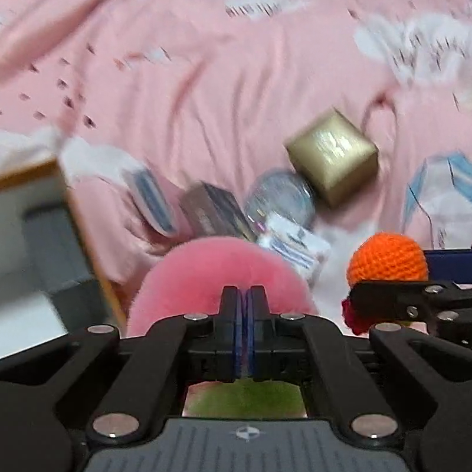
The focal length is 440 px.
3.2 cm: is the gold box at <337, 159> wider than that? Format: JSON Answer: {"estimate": true}
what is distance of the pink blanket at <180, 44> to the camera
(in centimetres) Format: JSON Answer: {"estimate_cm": 59.6}
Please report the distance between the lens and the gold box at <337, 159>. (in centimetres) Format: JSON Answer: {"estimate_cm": 36.7}
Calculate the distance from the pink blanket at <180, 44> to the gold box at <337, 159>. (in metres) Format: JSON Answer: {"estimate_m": 0.338}
